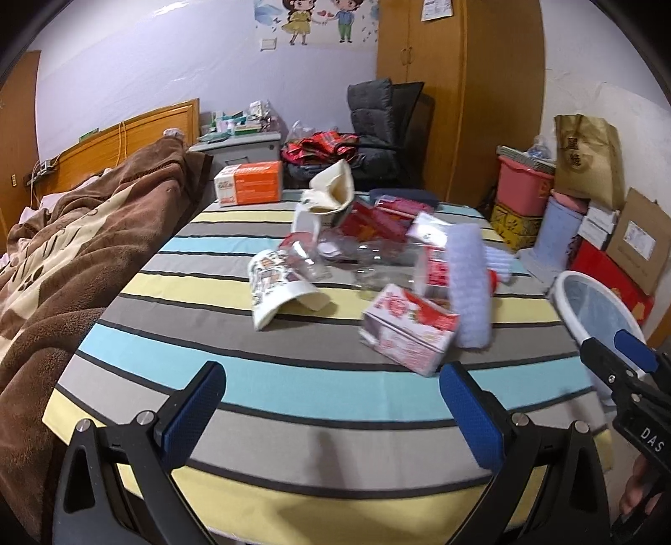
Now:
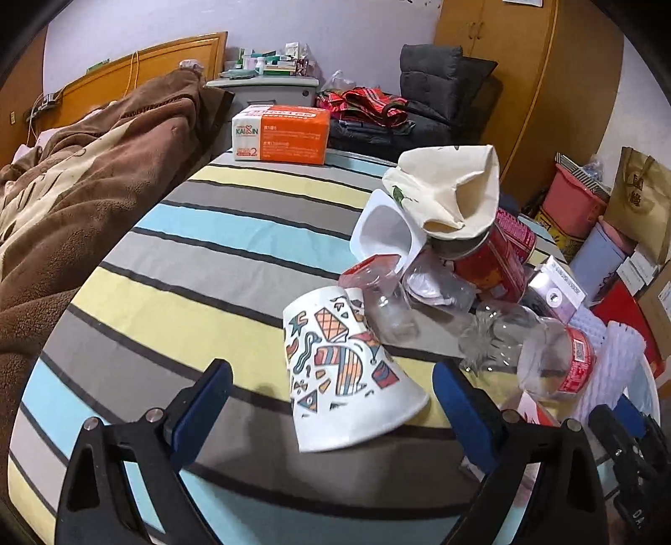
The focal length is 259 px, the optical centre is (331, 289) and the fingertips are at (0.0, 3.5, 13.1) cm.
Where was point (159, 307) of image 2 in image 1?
[183, 282]
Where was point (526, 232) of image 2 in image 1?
[422, 208]
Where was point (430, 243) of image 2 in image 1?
[329, 224]
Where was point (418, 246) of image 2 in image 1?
[318, 225]
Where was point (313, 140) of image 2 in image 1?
[269, 185]
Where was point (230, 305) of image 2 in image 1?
[222, 276]
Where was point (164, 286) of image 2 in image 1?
[184, 274]
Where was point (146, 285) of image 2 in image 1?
[172, 276]
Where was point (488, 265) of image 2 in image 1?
[358, 224]
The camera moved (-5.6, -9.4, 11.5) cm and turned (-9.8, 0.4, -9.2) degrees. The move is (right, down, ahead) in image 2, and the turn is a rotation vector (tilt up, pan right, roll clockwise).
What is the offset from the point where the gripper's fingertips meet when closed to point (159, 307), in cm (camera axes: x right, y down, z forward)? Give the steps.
Same point in image 1: (183, 282)
Lens distortion: too large to triangulate
Estimated depth ≈ 14.8 cm
Right of the camera ≈ -11.7 cm
Down from the camera ≈ 1.3 cm
Offset = (right, down, depth) − fingertips = (-11.7, 1.3, 14.8) − (0.0, 3.5, 13.1) = (-11.7, -2.2, 1.7) cm
Between the fingers? no
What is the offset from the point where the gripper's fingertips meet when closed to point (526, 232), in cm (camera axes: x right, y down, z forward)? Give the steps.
Same point in image 1: (422, 208)
Lens distortion: too large to triangulate
Estimated depth ≈ 21.2 cm
Right of the camera ≈ 20.7 cm
Down from the camera ≈ -6.0 cm
Offset = (right, down, depth) − fingertips = (20.7, -6.0, 21.2) − (0.0, 3.5, 13.1) = (20.7, -9.5, 8.1) cm
Between the fingers? no
